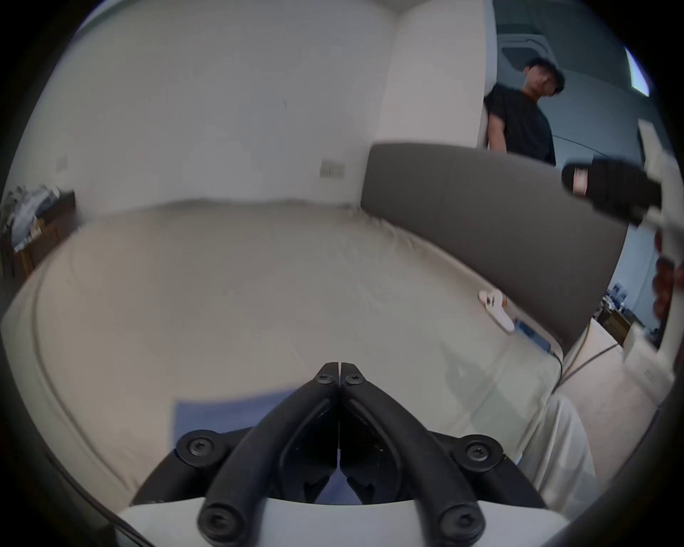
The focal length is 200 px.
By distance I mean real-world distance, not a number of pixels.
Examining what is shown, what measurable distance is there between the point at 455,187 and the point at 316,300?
0.75 meters

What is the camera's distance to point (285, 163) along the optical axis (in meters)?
1.14

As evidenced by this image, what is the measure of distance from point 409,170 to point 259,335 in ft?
3.46

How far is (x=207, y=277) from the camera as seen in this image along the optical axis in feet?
1.34

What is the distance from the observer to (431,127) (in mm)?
834

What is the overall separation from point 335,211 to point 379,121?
2.598 feet

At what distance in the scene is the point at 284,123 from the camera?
3.265 feet

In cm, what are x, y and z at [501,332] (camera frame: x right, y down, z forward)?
(42.2, 15.4, 41.6)

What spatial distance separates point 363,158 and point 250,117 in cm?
82.2

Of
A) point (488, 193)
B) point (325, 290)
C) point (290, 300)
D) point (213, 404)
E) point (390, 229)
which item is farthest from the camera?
point (390, 229)

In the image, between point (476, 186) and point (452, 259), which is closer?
point (476, 186)

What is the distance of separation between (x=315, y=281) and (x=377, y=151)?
44.90 inches

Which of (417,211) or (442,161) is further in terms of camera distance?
(417,211)

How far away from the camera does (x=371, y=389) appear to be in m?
0.08

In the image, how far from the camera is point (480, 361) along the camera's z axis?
326 millimetres

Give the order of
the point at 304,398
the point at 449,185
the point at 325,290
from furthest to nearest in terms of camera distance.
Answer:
the point at 449,185 > the point at 325,290 > the point at 304,398

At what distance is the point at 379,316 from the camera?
1.353 ft

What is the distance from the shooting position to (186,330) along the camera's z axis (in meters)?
0.27

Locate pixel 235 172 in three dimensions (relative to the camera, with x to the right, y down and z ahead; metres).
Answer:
(-0.655, -0.628, 1.035)

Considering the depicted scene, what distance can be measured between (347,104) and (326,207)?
2.477 ft

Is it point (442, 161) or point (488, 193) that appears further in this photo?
point (442, 161)

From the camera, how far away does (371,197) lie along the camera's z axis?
51.64 inches

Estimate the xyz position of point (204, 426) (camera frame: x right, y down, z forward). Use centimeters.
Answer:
(-16.2, 17.9, 15.7)
